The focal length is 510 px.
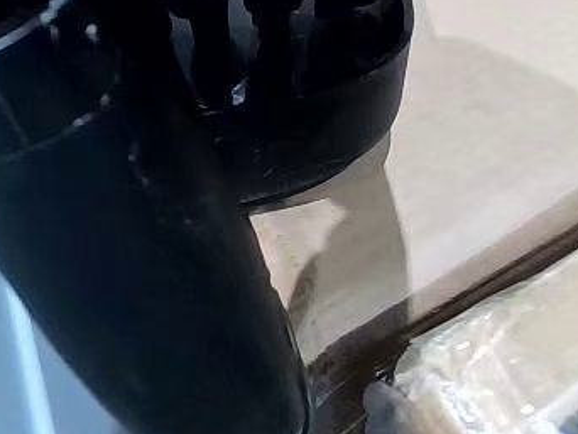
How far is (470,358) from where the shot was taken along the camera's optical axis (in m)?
0.10

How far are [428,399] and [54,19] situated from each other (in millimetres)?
85

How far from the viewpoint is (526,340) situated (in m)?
0.10

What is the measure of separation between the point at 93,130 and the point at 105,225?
10 mm

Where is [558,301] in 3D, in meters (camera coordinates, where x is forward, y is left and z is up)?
(0.100, -0.047, -0.014)

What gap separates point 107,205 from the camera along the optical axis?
5.1cm

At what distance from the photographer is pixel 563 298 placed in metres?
0.10

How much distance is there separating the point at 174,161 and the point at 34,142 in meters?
0.01

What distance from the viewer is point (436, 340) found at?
10.1cm

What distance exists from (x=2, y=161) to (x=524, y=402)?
8.7cm

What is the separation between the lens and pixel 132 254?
5.4 centimetres

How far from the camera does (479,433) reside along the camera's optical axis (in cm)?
9.1

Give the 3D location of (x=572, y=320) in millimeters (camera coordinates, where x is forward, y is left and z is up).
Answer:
(98, -48, -17)

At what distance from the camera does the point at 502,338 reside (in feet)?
0.32

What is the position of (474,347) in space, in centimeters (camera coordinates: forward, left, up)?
(9.8, -3.2, -2.2)

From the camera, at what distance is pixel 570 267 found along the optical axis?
103 millimetres
